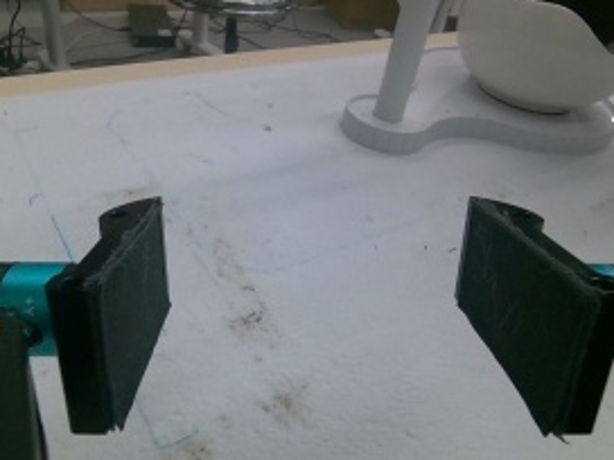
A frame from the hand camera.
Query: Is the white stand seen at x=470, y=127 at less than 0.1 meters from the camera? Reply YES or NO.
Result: NO
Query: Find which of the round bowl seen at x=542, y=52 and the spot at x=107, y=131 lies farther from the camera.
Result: the round bowl seen at x=542, y=52
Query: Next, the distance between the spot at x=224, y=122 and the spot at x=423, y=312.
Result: 0.181 meters
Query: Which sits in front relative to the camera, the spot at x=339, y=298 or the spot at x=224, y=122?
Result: the spot at x=339, y=298
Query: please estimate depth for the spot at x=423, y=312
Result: 0.218 meters
